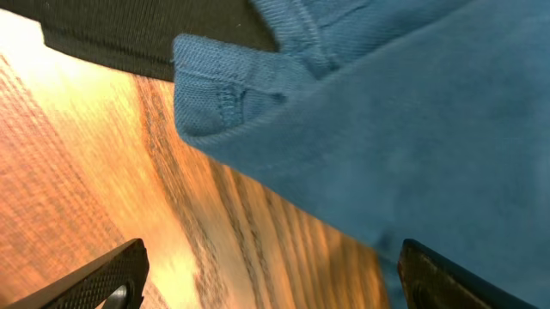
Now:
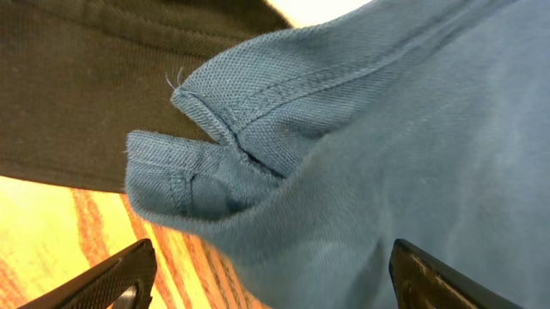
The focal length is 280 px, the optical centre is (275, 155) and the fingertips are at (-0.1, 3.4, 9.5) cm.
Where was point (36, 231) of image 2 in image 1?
[101, 123]
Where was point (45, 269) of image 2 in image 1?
[110, 165]
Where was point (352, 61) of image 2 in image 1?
out of view
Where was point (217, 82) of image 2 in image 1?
out of view
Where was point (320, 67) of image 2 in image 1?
out of view
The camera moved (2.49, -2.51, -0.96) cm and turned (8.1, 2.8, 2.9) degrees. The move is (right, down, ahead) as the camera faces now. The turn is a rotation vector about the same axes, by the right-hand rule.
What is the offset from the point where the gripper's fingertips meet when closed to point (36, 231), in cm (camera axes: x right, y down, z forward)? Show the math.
Same point in image 1: (101, 123)
Lens distortion: small
Corrected for the turn = (101, 123) rotated by (-8.1, -2.8, -2.9) degrees = (82, 172)
Parallax in y = 172 − 231 = -59 px
Pixels from centre = 172 − 155 = 17 px
Depth = (focal length × move down − pixels from centre × move ahead) ÷ parallax = (280 × (-2.51) − 17 × (-0.96)) ÷ (-59) = (-702.8 − (-16.32)) ÷ (-59) = -686.48 ÷ (-59) = 11.6 cm
Right of the camera ≈ -10.1 cm
Down from the camera ≈ 3.2 cm
Offset = (right, down, depth) − fingertips = (-10.1, 3.2, 11.6) − (-0.1, 3.4, 9.5) = (-10.0, -0.2, 2.1) cm
Would the fingertips close on that exact spot? no
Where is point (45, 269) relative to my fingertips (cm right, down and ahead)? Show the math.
Same point in image 1: (110, 165)
Lens distortion: small
Corrected for the turn = (110, 165) rotated by (-8.1, -2.8, -2.9) degrees = (90, 215)
Parallax in y = 215 − 269 = -54 px
Pixels from centre = 215 − 155 = 60 px
Depth = (focal length × move down − pixels from centre × move ahead) ÷ parallax = (280 × (-2.51) − 60 × (-0.96)) ÷ (-54) = (-702.8 − (-57.6)) ÷ (-54) = -645.2 ÷ (-54) = 11.9 cm
Right of the camera ≈ -9.9 cm
Down from the camera ≈ 5.0 cm
Offset = (right, down, depth) − fingertips = (-9.9, 5.0, 11.9) − (-0.1, 3.4, 9.5) = (-9.8, 1.6, 2.4) cm
Would the fingertips close on that exact spot? no
